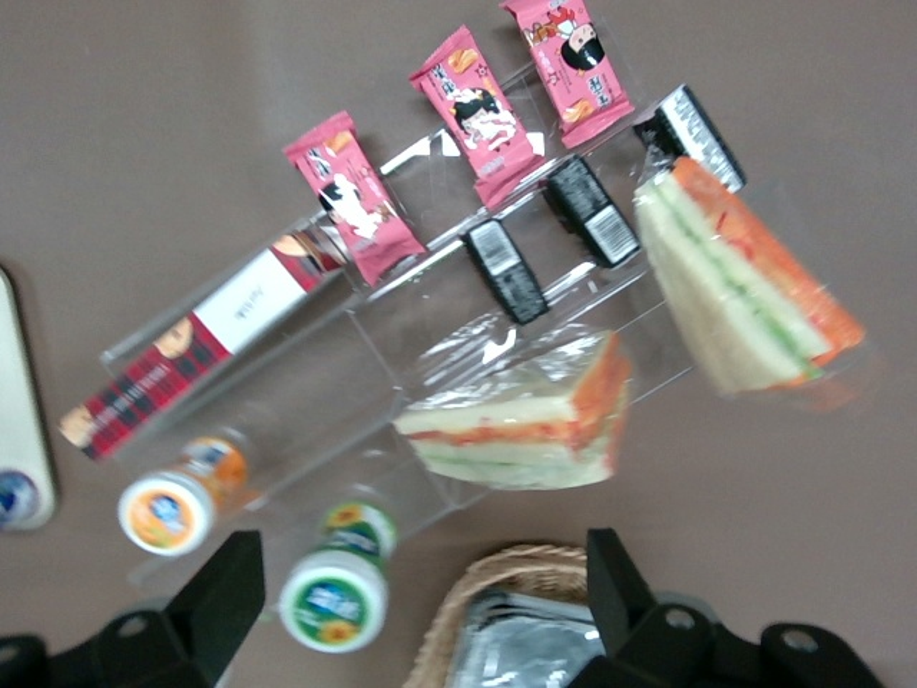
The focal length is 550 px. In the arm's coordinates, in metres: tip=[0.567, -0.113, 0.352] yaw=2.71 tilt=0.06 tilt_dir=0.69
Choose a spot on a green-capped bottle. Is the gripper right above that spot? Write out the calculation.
Green-capped bottle: pixel (333, 595)
Where the gripper would land: (466, 331)
Gap right in the picture ≈ -0.068 m
Gap up in the picture ≈ -0.107 m
Picture right, in the arm's axes = (cos(yaw), sin(yaw)) = (cos(2.71), sin(2.71)) = (-0.908, 0.418)
Picture up, in the arm's axes = (-sin(yaw), cos(yaw)) = (-0.418, -0.908)
Move = gap right × picture right + gap up × picture up = -0.068 × (-0.908, 0.418) + (-0.107) × (-0.418, -0.908) = (0.106, 0.069) m
Target = tip + move = (0.567, -0.113) + (0.106, 0.069) = (0.673, -0.044) m
Length of the move = √(0.106² + 0.069²) = 0.126 m
Lined up (within 0.02 m)? 0.126 ≥ 0.02, so no
